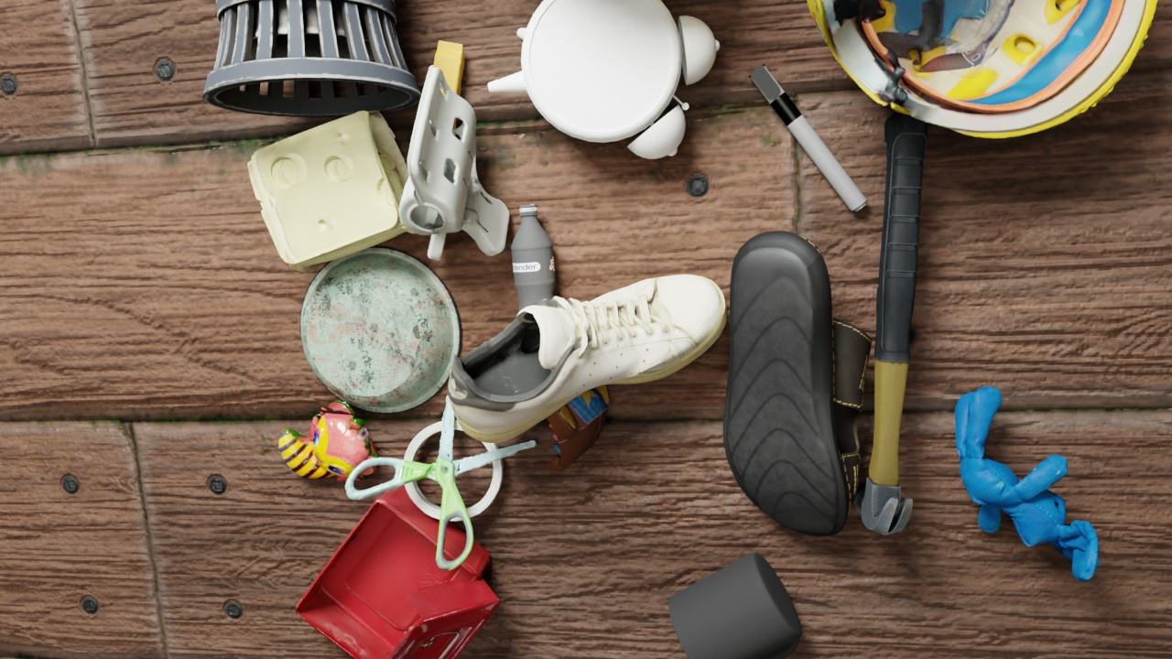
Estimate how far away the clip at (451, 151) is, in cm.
67.9
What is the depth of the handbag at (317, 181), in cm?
72.1
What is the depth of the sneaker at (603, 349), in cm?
66.9
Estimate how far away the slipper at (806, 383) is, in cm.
69.1
